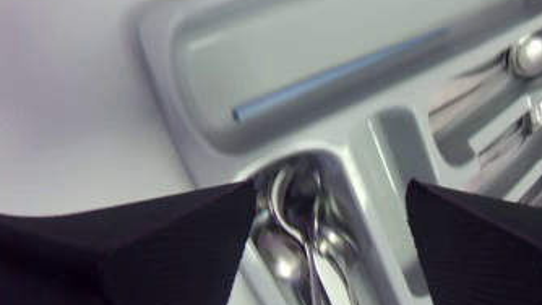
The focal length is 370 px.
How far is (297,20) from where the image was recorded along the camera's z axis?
0.213 metres

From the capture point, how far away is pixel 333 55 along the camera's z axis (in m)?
0.222

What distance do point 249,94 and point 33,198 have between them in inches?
5.47

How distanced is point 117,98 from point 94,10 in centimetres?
5.1

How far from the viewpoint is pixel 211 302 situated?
96 millimetres

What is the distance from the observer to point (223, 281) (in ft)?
0.344

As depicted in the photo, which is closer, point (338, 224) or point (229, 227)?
point (229, 227)

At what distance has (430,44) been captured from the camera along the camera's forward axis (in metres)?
0.247

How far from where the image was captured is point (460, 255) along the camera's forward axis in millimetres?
79

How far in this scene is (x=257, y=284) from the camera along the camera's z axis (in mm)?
182

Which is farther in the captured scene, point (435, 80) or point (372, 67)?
point (372, 67)

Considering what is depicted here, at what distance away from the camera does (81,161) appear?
18.1 centimetres

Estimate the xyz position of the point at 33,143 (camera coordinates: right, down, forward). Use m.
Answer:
(-0.131, 0.001, 0.172)

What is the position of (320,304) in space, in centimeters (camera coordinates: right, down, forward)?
(2.7, 9.4, 21.3)

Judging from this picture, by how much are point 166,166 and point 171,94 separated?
0.157ft

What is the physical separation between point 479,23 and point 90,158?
1.009 feet

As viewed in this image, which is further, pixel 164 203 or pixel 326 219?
pixel 326 219

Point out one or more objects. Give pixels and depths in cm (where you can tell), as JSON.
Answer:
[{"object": "blue-handled utensil", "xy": [336, 72], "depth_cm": 22.2}, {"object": "tray", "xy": [182, 47]}]
